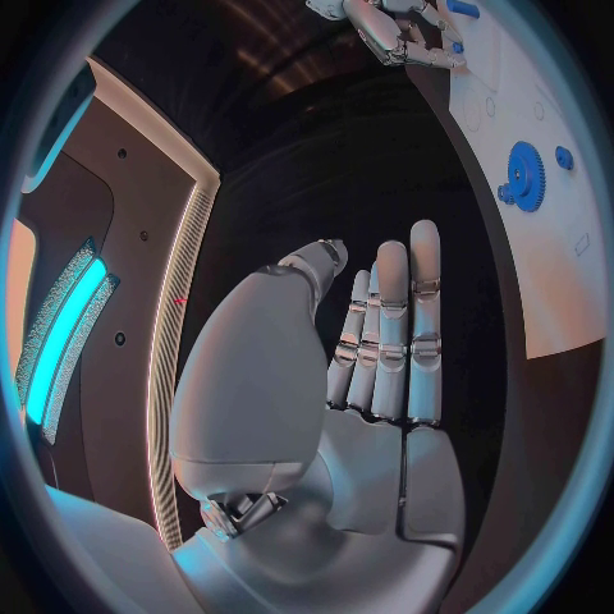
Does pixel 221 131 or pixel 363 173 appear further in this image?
pixel 221 131

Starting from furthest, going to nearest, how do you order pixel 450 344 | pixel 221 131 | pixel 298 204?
pixel 221 131 → pixel 298 204 → pixel 450 344

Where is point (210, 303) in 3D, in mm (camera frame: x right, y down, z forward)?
(-706, -22, 1123)

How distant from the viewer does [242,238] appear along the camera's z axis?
42.19 inches

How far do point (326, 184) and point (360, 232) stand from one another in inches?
12.34

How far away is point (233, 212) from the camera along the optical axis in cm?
119.6

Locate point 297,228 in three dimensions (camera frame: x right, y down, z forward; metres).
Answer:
(-0.063, -0.330, 0.867)

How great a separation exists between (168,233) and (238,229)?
2.519ft

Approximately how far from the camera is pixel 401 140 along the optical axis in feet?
2.208

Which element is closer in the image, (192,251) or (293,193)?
(293,193)

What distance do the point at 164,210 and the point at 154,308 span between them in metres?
0.711

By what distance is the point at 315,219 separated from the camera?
0.822 meters

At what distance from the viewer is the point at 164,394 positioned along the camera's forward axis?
90.9 cm

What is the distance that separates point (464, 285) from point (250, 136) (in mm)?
1789

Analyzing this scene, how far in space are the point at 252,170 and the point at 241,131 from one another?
1.420 ft

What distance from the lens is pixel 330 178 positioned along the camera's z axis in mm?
825

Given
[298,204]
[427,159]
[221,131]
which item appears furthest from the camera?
[221,131]

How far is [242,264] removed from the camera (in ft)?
3.354

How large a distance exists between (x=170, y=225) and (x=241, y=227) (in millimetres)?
793

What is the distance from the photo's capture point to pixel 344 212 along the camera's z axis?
753 mm

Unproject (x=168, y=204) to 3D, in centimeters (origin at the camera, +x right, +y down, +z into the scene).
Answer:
(-128.6, -75.5, 116.2)

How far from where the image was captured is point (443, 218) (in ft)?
1.799
